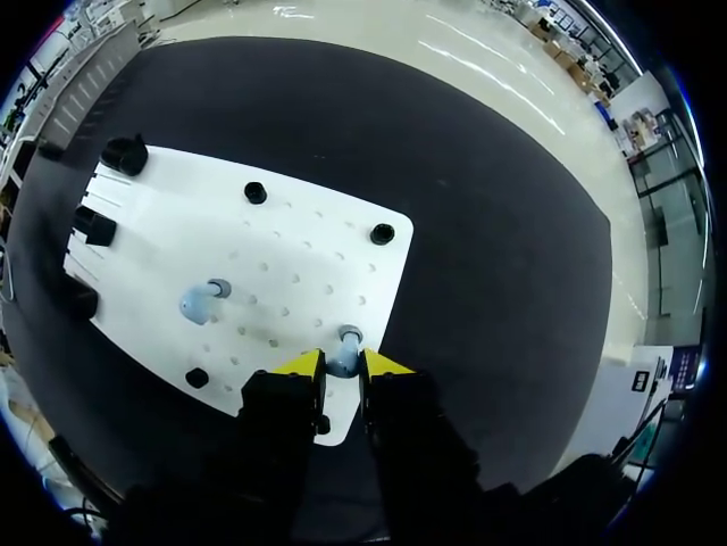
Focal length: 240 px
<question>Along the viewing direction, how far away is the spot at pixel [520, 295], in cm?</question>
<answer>16.0</answer>
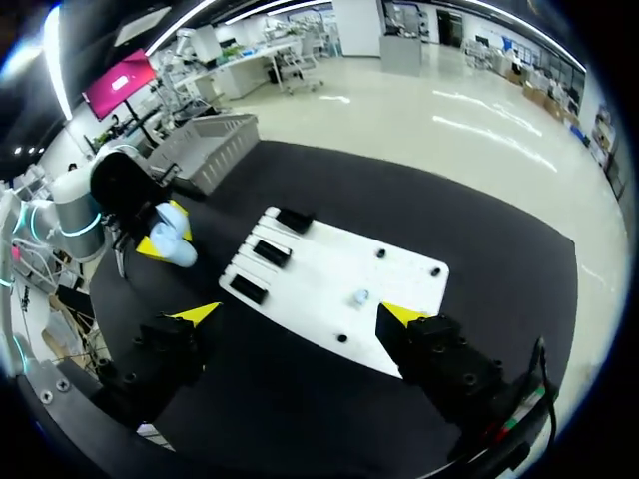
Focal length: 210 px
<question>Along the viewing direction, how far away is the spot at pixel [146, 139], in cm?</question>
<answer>141.7</answer>
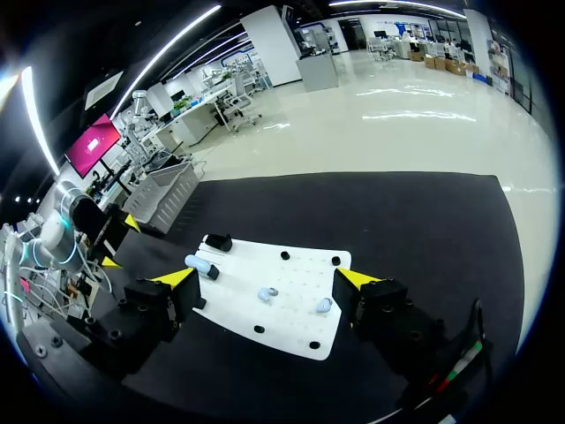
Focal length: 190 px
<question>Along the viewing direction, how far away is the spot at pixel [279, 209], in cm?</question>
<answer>36.5</answer>
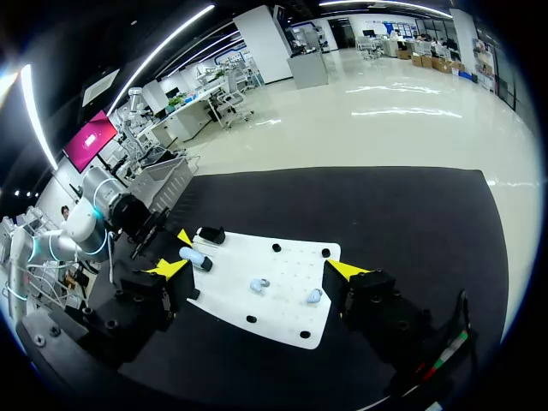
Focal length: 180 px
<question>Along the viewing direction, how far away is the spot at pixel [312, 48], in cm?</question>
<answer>313.7</answer>
